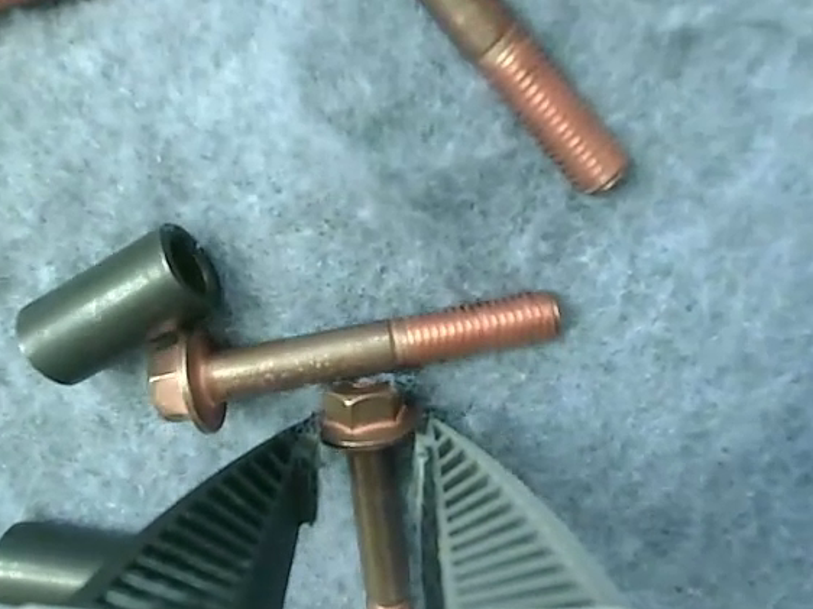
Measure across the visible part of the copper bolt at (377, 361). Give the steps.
Real span ≈ 6.3 cm
Endpoints: (151, 387), (523, 345)
Apparent span = √((523 − 151)² + (387 − 345)²) = 374 px
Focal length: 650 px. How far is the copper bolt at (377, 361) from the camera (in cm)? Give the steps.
Distance = focal length × real span ÷ apparent span = 650 × 6.3 ÷ 374 = 10.9 cm
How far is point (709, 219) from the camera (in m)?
0.104
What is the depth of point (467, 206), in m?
0.107
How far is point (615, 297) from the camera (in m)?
0.110
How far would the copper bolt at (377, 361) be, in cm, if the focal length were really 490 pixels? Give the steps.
Distance = focal length × real span ÷ apparent span = 490 × 6.3 ÷ 374 = 8.3 cm
